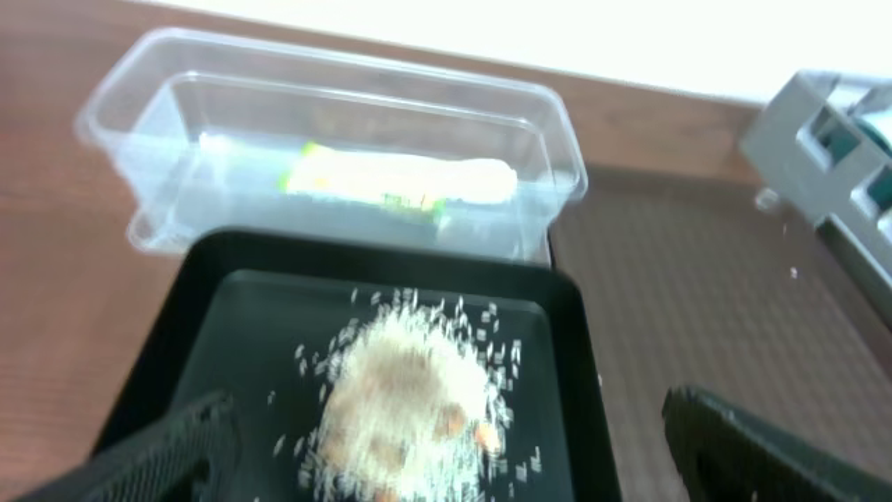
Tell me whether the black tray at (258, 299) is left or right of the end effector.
left
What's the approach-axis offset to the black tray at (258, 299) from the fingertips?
20.1 cm
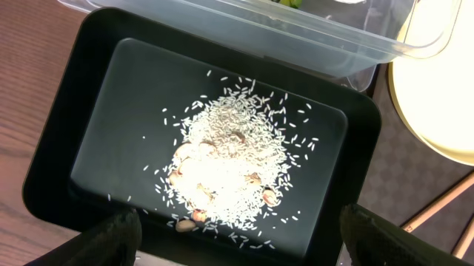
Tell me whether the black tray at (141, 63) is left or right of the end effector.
left
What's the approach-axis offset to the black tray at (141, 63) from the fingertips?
17.3 cm
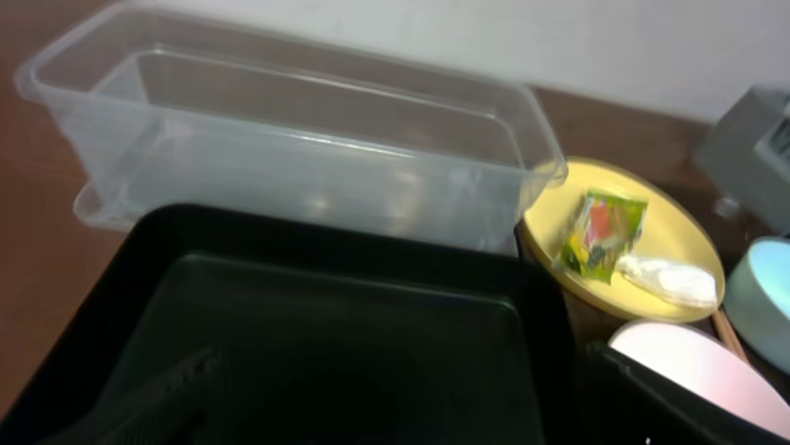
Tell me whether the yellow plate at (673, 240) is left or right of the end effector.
right
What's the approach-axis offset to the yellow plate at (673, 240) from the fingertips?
26.1 cm
